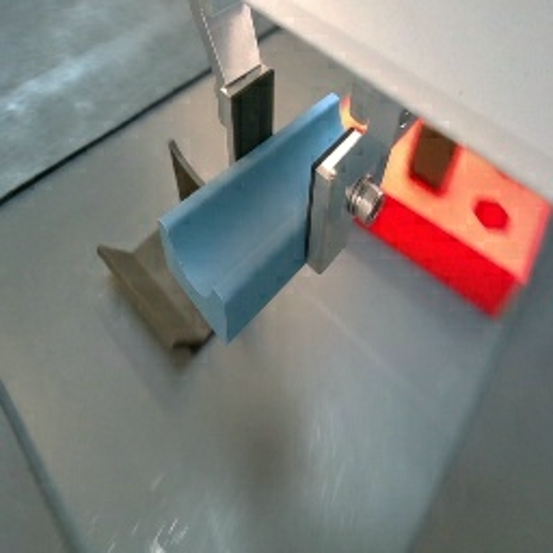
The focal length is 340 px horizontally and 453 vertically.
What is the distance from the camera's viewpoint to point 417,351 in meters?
0.315

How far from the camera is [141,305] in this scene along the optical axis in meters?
0.296

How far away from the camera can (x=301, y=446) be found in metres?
0.275

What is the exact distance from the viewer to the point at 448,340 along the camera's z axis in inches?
12.60

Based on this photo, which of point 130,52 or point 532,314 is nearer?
point 532,314

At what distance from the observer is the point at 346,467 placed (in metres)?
0.267

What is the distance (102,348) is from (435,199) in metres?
0.343

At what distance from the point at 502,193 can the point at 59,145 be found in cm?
52.3

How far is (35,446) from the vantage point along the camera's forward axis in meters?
0.275

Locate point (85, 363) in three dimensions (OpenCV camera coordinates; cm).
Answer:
(-17.1, 6.1, 30.9)

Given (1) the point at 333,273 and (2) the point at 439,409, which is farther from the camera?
(1) the point at 333,273

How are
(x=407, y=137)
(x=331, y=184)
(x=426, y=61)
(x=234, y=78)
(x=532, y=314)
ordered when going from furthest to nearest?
(x=407, y=137)
(x=532, y=314)
(x=234, y=78)
(x=331, y=184)
(x=426, y=61)

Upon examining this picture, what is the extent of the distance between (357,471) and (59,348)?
28.1 cm

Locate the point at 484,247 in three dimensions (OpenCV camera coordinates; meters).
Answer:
(0.198, -0.020, 0.308)

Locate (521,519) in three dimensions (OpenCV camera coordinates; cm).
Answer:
(15.5, 11.3, 20.7)

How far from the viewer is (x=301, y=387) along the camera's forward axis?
0.299 m

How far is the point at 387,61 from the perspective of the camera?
0.235 feet

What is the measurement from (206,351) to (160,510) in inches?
4.11

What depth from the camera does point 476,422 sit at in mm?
273

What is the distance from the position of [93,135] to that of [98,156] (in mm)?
26

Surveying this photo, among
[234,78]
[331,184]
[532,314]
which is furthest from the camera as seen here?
[532,314]

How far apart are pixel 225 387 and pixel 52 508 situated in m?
0.146

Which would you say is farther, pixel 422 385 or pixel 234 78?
pixel 422 385
